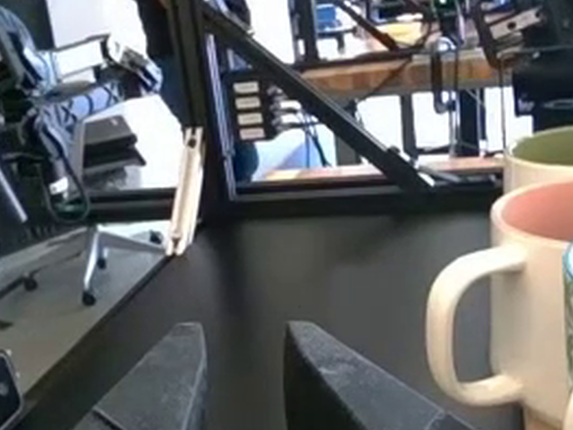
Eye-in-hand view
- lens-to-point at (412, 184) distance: 26.6 inches
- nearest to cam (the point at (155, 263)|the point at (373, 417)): the point at (373, 417)
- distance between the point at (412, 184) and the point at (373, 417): 24.0 inches
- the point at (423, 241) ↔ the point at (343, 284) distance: 3.7 inches
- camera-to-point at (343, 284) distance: 20.6 inches
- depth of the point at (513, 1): 21.2 inches
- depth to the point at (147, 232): 26.1 inches
